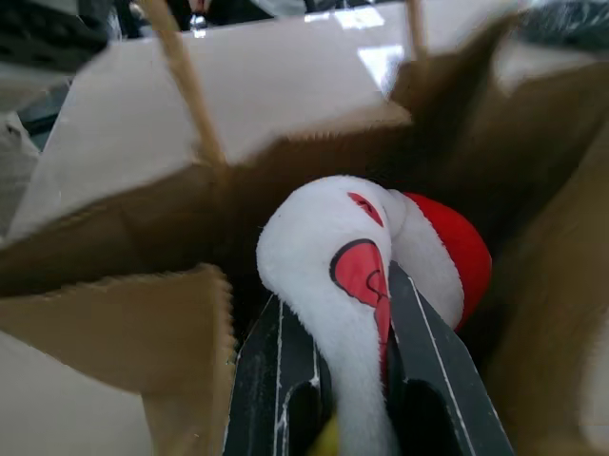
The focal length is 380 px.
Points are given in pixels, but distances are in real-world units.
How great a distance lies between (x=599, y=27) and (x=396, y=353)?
0.517 m

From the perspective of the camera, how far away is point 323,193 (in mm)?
76

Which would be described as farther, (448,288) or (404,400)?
(448,288)

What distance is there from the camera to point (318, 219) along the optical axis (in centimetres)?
6.9

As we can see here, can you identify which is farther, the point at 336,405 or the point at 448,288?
the point at 448,288

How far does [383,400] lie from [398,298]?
1.8 cm

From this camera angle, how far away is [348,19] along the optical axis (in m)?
0.526

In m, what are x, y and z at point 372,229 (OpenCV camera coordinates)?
(0.014, 0.000, 0.071)

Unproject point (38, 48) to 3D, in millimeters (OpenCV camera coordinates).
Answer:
(-76, -53, 108)

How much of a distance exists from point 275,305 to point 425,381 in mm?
28

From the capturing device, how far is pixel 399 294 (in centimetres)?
7.0

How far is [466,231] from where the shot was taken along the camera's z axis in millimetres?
106

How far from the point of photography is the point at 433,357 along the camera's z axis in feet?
0.193

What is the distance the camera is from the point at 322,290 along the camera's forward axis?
2.48 inches

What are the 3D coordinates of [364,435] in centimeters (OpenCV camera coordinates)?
(1.0, 3.1, 5.6)

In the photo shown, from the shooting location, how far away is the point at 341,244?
66 millimetres

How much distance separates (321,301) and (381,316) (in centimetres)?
1.0

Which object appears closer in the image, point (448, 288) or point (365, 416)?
point (365, 416)

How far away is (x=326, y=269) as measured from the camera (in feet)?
0.212
